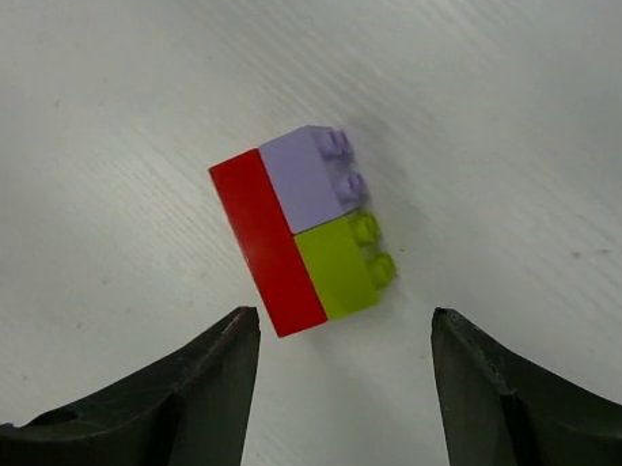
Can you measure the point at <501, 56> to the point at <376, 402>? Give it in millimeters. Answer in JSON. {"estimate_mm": 139}
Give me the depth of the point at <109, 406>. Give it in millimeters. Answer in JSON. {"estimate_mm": 82}
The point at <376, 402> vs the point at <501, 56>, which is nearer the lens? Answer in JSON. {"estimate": "point at <501, 56>"}
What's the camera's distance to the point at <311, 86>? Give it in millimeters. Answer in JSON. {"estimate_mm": 201}
